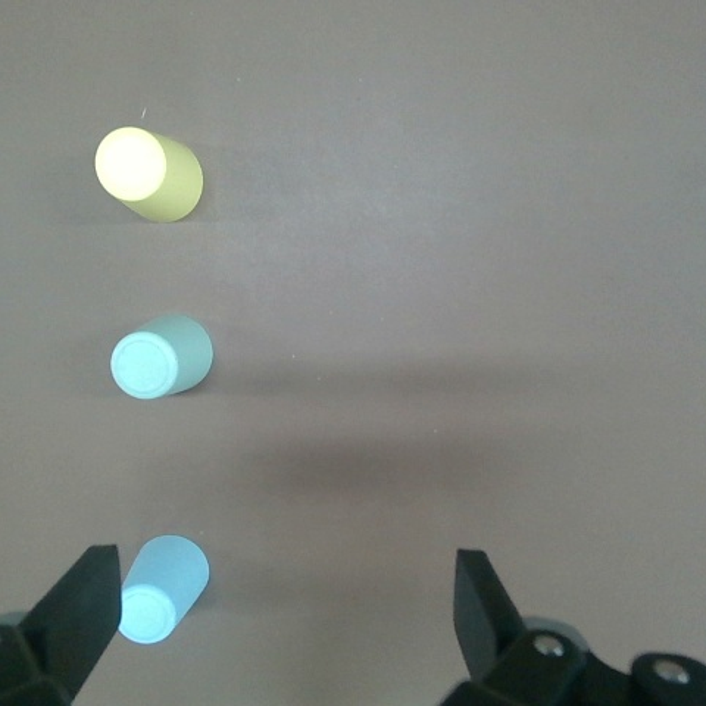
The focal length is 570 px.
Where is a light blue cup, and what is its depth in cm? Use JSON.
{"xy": [159, 586], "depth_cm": 49.7}
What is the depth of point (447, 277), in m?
0.53
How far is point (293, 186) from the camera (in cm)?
52.5
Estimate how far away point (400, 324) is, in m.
0.54
